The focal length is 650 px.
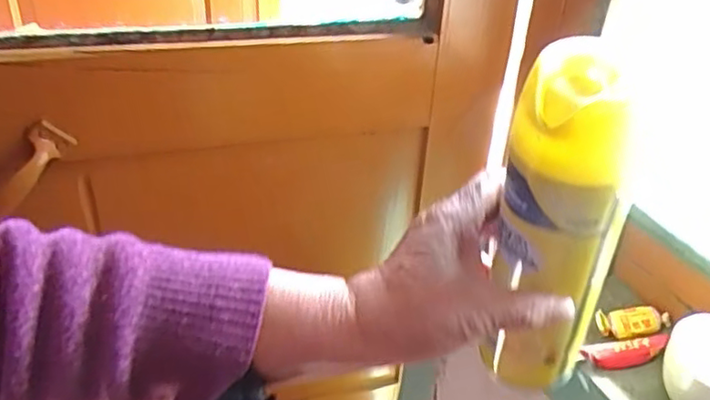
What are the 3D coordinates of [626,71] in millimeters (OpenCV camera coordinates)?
(237, -112, 547)

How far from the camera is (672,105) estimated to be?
57.0 cm

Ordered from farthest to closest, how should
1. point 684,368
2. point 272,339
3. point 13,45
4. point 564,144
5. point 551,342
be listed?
point 13,45 > point 684,368 > point 551,342 > point 272,339 > point 564,144

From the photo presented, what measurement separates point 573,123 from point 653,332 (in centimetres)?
28.1

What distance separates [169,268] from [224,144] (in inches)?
10.43

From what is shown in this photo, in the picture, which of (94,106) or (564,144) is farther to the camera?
(94,106)

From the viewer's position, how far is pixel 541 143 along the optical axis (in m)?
0.288

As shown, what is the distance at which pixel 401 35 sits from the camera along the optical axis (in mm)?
583

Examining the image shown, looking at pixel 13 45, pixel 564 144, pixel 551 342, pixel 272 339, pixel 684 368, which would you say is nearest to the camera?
pixel 564 144

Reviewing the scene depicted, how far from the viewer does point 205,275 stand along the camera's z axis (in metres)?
0.328

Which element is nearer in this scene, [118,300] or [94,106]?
[118,300]

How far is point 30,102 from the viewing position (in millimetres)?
526

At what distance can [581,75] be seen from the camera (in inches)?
11.54

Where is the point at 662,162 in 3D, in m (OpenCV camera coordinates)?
(0.290, -0.035, 0.588)

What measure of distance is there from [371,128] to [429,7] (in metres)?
0.122

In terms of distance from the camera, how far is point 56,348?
0.301 m

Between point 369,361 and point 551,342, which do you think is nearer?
point 369,361

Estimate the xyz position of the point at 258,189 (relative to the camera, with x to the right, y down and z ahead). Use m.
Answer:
(-0.089, -0.010, 0.616)

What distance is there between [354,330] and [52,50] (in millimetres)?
341

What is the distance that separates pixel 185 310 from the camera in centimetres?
31.8

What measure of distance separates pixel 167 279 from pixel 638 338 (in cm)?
34.7

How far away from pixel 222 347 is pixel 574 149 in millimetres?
187

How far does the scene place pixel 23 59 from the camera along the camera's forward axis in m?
0.509
